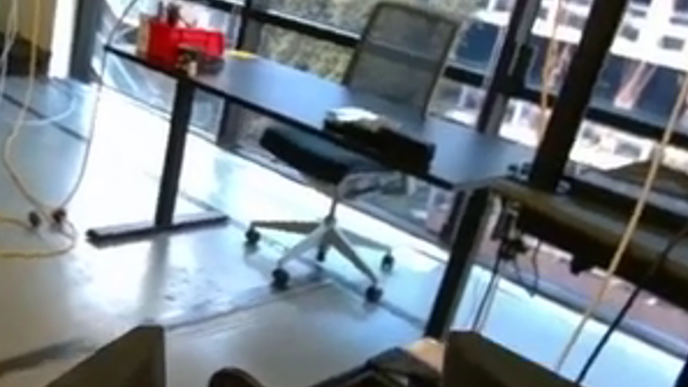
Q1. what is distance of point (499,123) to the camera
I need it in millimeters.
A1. 3762 mm

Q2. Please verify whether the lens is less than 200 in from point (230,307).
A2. yes

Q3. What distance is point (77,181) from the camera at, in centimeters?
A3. 351.1 cm

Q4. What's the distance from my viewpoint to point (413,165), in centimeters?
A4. 206.6 cm

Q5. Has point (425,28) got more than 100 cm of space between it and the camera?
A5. yes

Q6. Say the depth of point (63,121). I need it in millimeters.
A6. 4350 mm

